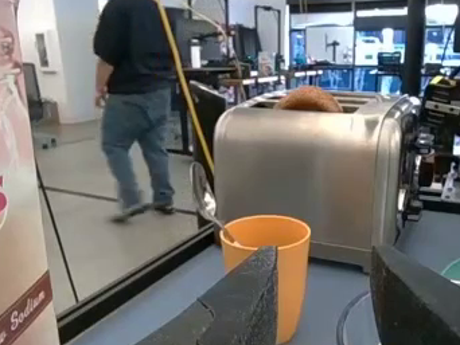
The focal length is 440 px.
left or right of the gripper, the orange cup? Left.
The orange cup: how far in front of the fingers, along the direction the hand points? Roughly 0.286m.
